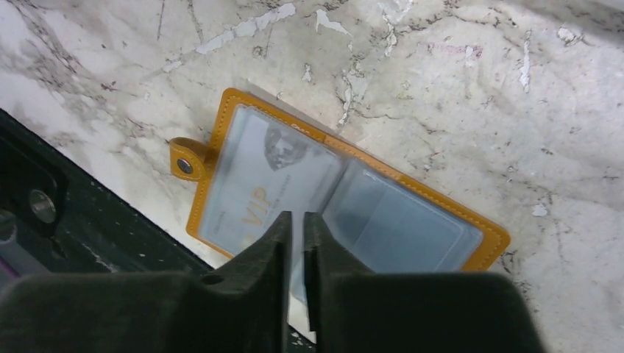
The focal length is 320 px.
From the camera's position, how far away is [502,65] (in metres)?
0.132

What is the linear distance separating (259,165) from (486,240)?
120 mm

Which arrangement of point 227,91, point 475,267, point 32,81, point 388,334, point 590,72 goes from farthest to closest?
point 32,81, point 227,91, point 475,267, point 590,72, point 388,334

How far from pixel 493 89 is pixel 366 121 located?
0.057 m

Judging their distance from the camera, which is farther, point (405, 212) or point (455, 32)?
point (405, 212)

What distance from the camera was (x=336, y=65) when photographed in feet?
0.510

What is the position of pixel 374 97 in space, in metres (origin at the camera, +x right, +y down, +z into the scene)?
(0.029, -0.039, 0.153)

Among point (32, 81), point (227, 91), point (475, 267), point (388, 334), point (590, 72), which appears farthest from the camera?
point (32, 81)

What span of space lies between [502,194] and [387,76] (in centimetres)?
7.6

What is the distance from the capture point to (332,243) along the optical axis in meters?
0.102

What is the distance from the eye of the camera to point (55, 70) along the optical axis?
8.83 inches

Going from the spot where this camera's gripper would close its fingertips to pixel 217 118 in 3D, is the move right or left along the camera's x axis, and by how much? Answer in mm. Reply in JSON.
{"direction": "left", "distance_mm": 49}

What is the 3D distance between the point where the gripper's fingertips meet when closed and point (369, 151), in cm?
4.9

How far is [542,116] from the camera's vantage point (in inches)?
5.19

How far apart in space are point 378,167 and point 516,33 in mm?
80

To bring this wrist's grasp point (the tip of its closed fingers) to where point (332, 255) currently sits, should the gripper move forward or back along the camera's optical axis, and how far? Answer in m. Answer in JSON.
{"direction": "back", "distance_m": 0.058}

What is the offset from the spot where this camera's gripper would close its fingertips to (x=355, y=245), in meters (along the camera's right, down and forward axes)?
(0.029, 0.018, 0.023)

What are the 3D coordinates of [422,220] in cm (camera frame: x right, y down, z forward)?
(5.3, 2.1, 15.7)

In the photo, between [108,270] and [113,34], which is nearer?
[113,34]

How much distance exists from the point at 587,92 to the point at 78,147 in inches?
12.19

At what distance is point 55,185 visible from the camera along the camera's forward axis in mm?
252

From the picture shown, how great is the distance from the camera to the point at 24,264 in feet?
1.024

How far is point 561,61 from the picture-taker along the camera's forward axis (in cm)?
12.5

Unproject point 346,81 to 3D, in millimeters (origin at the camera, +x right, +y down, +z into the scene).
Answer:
(16, -47, 156)

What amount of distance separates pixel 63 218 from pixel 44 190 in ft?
0.091

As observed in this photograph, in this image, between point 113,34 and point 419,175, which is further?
point 113,34

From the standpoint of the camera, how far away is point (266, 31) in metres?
0.163
